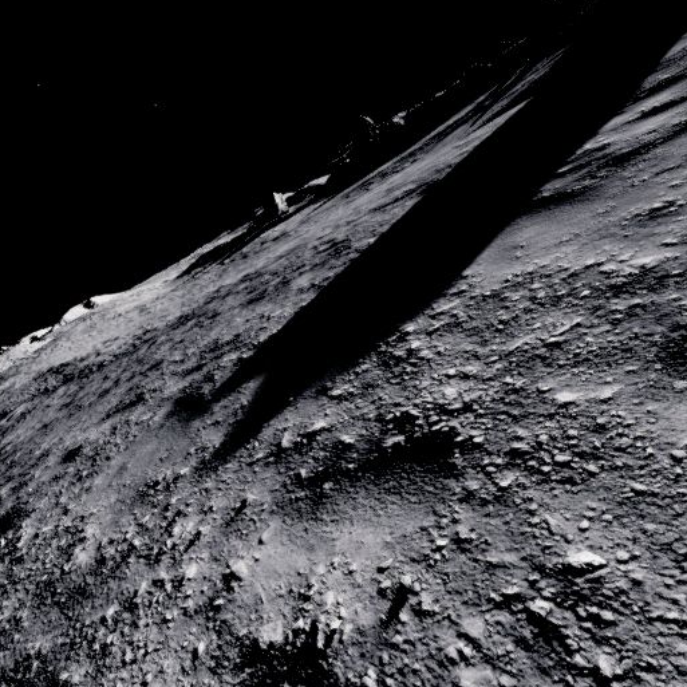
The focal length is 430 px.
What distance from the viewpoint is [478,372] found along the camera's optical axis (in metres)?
2.31

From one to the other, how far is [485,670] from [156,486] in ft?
9.68

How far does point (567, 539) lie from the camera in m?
1.34

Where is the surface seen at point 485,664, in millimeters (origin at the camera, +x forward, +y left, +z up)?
(1181, -388, -877)

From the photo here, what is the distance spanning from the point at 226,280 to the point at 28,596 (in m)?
18.1

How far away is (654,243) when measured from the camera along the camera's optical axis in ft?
7.90

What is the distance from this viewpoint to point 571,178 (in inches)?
161

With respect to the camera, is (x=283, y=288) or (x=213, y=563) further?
(x=283, y=288)

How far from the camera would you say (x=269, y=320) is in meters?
6.24

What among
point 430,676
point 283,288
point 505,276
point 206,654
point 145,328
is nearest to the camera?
point 430,676

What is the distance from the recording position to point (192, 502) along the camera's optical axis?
2.89 m

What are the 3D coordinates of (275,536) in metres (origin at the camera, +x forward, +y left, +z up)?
(2.13, 0.33, -0.95)

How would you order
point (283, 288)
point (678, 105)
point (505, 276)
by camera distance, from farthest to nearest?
point (283, 288), point (678, 105), point (505, 276)

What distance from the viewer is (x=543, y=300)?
8.38 ft

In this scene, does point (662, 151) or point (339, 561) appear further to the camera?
point (662, 151)

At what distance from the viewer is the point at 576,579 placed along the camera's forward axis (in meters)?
1.23

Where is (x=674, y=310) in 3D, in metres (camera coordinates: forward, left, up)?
(1.89, -1.47, 0.15)

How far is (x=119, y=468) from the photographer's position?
433 cm

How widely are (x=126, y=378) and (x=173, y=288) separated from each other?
2871 centimetres

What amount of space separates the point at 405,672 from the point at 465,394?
1.26 meters

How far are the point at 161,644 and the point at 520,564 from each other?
5.31ft

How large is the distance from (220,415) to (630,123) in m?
5.23

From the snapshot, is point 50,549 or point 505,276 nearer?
point 505,276
